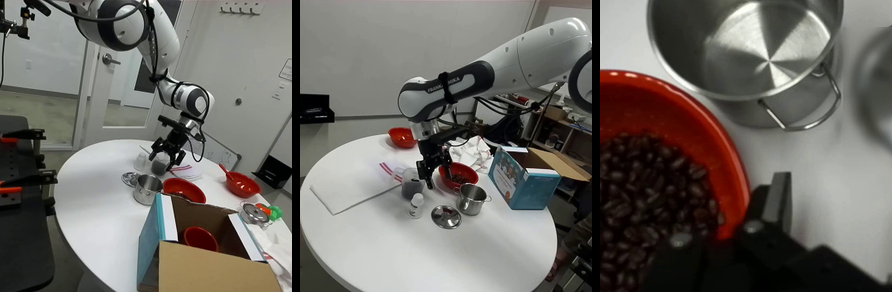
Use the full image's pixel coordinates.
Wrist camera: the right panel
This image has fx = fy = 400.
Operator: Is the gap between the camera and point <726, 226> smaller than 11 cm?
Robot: No.
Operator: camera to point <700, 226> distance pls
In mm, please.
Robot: Approx. 233 mm.
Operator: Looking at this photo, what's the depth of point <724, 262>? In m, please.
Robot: Approx. 0.113 m.
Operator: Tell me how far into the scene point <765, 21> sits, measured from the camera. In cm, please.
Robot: Approx. 25.5 cm.
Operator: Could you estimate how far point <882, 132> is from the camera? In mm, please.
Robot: Approx. 232 mm.
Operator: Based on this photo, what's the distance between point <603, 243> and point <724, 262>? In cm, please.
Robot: Approx. 14.8 cm.
